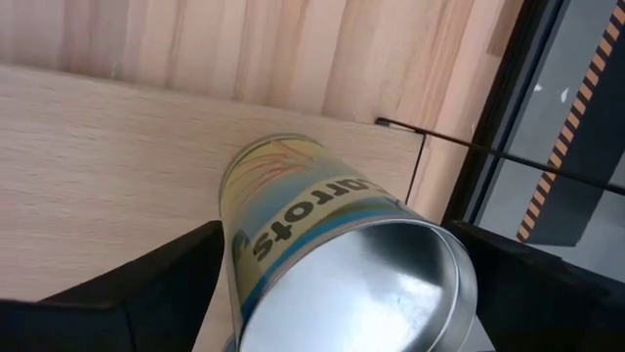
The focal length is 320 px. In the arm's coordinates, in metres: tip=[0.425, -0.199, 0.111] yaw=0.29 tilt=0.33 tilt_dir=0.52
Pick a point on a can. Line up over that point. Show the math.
Can: pixel (350, 280)
Where the gripper would land: (340, 232)
Offset right in the image ~ -0.004 m
Offset up in the image ~ -0.008 m
Image right, in the arm's axes = (cos(yaw), sin(yaw)) = (cos(0.29), sin(0.29)) = (0.958, 0.286)
Image up, in the arm's axes = (-sin(yaw), cos(yaw)) = (-0.286, 0.958)
Move = offset right * image right + offset up * image up = -0.004 * (0.958, 0.286) + (-0.008) * (-0.286, 0.958) = (-0.002, -0.009) m
Goal = tip + move = (0.425, -0.199) + (-0.002, -0.009) = (0.423, -0.208) m
Length of the move = sqrt((-0.002)**2 + (-0.009)**2) = 0.009 m
Lined up before the move (within 0.02 m)? 0.009 < 0.02, so yes
